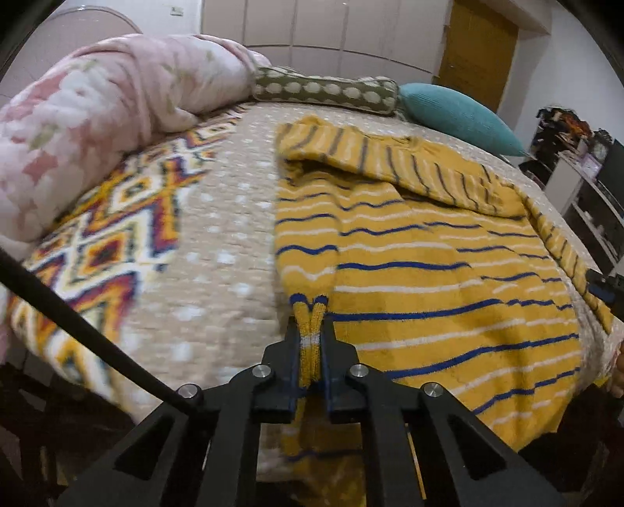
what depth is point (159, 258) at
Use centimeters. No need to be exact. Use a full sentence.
From where the picture was taken, point (159, 258) is about 18 cm away.
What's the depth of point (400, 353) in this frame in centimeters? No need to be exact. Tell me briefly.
The z-distance from the camera to point (400, 353) is 13 cm.
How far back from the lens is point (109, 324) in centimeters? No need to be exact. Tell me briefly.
The scene depth at point (109, 324) is 12 cm.
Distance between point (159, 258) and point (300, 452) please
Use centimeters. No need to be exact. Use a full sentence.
The vector from point (159, 258) to point (300, 452) has a length of 19 cm.
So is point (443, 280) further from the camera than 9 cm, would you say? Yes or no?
yes
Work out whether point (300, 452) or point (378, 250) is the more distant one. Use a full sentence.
Of point (300, 452) and point (378, 250), the camera is farther from point (378, 250).
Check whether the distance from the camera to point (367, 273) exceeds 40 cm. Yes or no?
no
